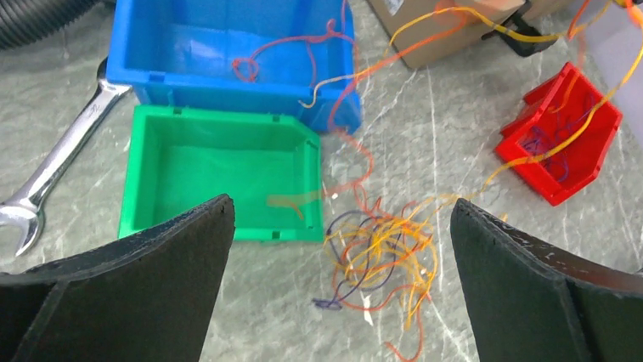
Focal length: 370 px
Are the gripper fingertips closer than 60 centimetres to the wrench?
a: Yes
b: No
Answer: a
What depth would a depth sensor at the camera report for the blue plastic bin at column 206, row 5?
a: 41 centimetres
b: 24 centimetres
Answer: a
left shift needed to align gripper with the blue plastic bin?
a: No
b: Yes
Answer: b
